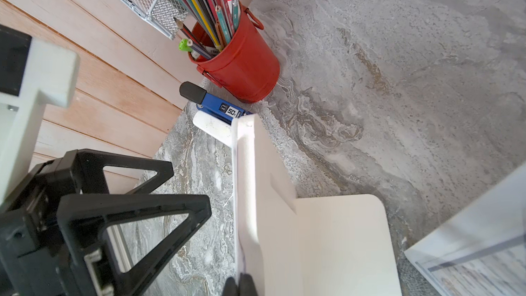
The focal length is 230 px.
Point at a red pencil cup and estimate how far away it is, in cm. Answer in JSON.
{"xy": [243, 68], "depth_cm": 32.5}
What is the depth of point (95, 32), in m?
0.404
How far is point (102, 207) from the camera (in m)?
0.119
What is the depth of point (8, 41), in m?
0.124
